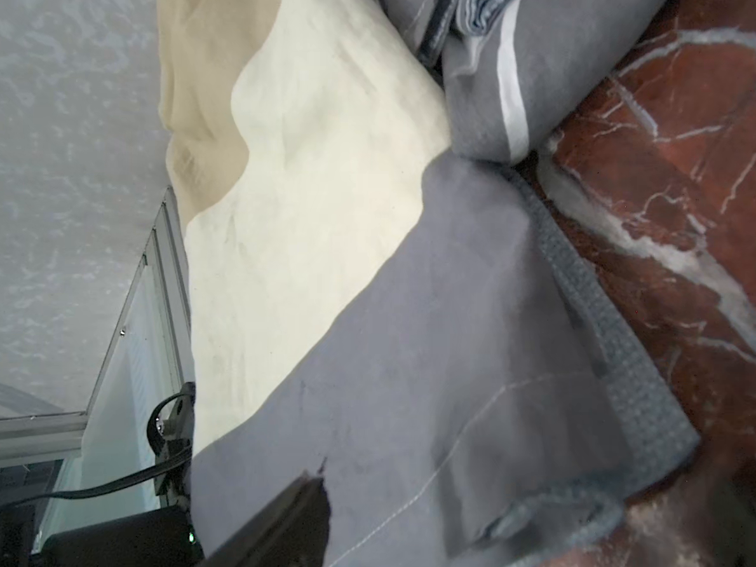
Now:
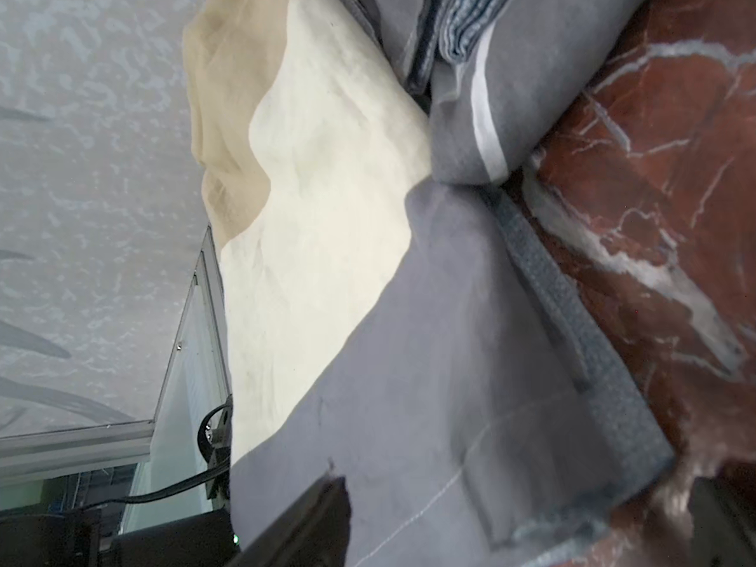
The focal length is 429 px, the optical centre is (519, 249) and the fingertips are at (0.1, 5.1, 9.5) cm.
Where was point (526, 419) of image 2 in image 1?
[544, 387]
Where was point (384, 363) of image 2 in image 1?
[379, 347]
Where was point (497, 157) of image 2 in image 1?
[521, 134]
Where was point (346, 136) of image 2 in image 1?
[349, 105]
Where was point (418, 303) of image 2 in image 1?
[424, 280]
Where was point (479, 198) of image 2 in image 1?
[501, 175]
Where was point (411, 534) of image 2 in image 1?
[404, 521]
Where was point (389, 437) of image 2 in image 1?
[384, 423]
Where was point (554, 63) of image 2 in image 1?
[591, 39]
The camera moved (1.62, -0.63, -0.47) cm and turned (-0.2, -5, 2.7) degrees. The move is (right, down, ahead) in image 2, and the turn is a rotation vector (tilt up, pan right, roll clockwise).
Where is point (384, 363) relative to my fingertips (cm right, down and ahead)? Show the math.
In image 1: (379, 347)
Lens distortion: small
Without the rotation = (379, 347) rotated by (0.2, 5, -2.7) degrees = (424, 349)
Shift in x = 424 - 384 = 40 px
Pixels from centre = 424 - 519 = -95 px
Depth = (focal length * move right - pixels from centre * move ahead) / shift = (429 * 1.62 - (-95) * (-0.47)) / 40 = (694.98 - 44.65) / 40 = 650.33 / 40 = 16.3 cm
Right of the camera ~ -5.1 cm
Down from the camera ~ 4.0 cm
From the fingertips = (right, down, depth) - fingertips = (-5.1, 4.0, 16.3) - (0.1, 5.1, 9.5) = (-5.2, -1.1, 6.8) cm
Between the fingers? no
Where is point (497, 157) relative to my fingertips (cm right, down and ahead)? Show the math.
In image 1: (521, 134)
Lens distortion: small
Without the rotation = (521, 134) rotated by (0.2, 5, -2.7) degrees = (553, 131)
Shift in x = 553 - 497 = 56 px
Pixels from centre = 553 - 519 = 34 px
Depth = (focal length * move right - pixels from centre * move ahead) / shift = (429 * 1.62 - 34 * (-0.47)) / 56 = (694.98 - (-15.98)) / 56 = 710.96 / 56 = 12.7 cm
Right of the camera ~ -0.7 cm
Down from the camera ~ -2.5 cm
From the fingertips = (right, down, depth) - fingertips = (-0.7, -2.5, 12.7) - (0.1, 5.1, 9.5) = (-0.8, -7.6, 3.2) cm
Between the fingers? no
